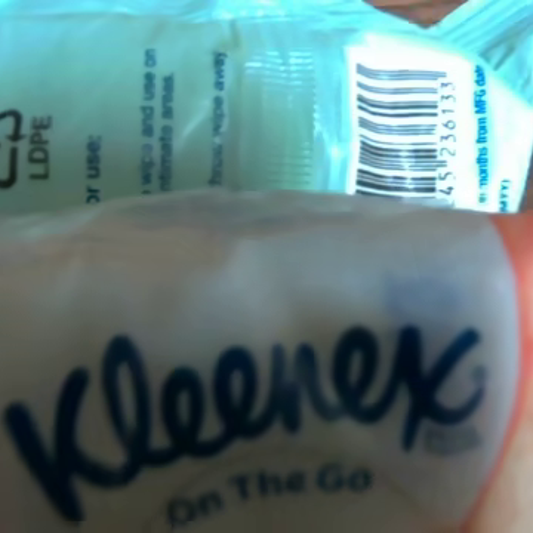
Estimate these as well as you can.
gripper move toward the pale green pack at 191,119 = 0.8 centimetres to the left, 4.9 centimetres up, 7.9 centimetres forward
